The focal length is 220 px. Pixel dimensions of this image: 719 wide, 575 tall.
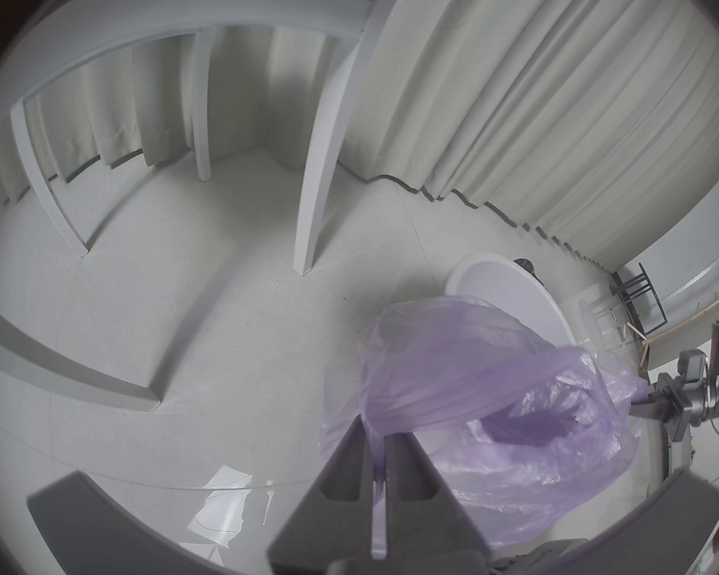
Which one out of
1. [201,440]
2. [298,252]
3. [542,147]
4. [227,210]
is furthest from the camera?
[542,147]

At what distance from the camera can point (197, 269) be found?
1.151ft

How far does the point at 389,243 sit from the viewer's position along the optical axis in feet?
1.767

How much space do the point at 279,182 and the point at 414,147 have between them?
0.392 metres

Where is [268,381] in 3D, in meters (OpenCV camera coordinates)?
(-0.137, 0.138, 0.297)

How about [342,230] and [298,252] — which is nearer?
[298,252]

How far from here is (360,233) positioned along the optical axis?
52.6 centimetres

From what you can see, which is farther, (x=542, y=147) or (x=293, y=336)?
(x=542, y=147)

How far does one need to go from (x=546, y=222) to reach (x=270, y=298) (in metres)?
1.305

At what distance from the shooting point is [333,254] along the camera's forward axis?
0.466 m

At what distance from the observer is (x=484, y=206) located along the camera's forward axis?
865mm

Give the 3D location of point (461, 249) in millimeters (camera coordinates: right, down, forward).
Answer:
(315, -121, 635)

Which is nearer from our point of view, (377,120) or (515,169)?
(377,120)

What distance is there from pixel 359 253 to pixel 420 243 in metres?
0.194

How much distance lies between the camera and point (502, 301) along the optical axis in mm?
251

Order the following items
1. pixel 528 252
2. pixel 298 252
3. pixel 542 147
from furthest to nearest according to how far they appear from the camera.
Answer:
pixel 528 252 > pixel 542 147 > pixel 298 252

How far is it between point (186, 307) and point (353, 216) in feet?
1.383

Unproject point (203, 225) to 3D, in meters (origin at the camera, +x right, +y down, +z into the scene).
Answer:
(-0.326, -0.132, 0.398)

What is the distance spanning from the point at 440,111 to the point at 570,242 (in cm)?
130.7

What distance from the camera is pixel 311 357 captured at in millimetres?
334

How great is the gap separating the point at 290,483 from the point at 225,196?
57.7cm

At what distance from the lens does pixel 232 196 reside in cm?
45.8

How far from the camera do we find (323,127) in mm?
196
